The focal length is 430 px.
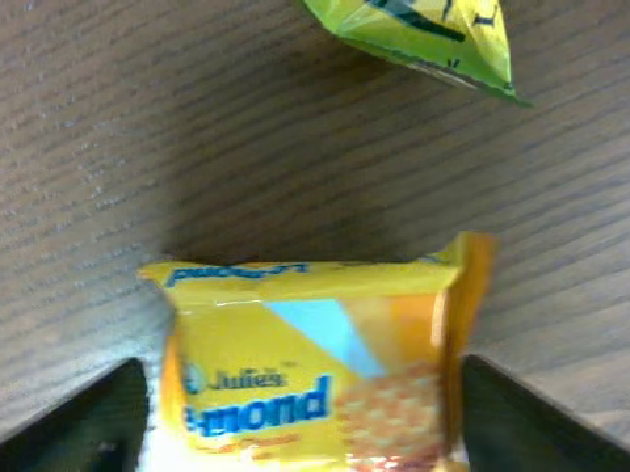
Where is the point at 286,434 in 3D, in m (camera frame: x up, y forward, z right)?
(-0.038, 0.081, -0.005)

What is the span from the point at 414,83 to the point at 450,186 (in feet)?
0.088

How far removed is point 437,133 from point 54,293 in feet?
0.350

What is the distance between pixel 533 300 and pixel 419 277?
46mm

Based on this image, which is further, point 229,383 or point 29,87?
point 29,87

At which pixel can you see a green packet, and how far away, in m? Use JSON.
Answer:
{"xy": [419, 32], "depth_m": 0.073}

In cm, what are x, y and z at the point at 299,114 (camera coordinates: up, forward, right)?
(3.0, 10.4, -0.4)

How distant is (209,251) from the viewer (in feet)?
0.355

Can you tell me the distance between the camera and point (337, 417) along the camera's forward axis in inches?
3.21

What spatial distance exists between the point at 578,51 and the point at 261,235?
0.291ft

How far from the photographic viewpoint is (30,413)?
0.113m

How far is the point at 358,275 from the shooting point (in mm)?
85

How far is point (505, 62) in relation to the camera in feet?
0.248

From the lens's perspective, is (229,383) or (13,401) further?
(13,401)

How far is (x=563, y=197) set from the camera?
0.108 metres

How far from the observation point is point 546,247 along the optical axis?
0.361 ft

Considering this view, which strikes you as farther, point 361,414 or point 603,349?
point 603,349

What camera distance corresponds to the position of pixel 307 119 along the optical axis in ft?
0.343
